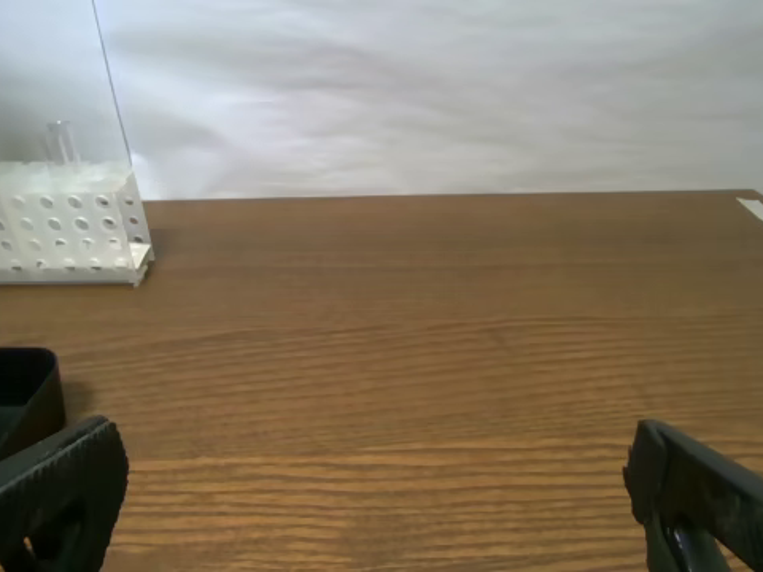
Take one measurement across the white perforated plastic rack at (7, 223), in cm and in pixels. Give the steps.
Physical size ~ 10.4 cm
Opposite edges: (16, 162), (17, 283)
Apparent size = sqrt((17 - 16)**2 + (283 - 162)**2) = 121 px
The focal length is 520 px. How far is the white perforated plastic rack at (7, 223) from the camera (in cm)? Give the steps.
Distance = focal length * physical size / apparent size = 520 * 10.4 / 121 = 44.7 cm
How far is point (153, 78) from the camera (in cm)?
54.3
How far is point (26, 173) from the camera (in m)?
0.433
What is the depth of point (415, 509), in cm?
27.7
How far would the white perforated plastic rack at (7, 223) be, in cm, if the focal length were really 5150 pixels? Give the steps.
Distance = focal length * physical size / apparent size = 5150 * 10.4 / 121 = 442.6 cm
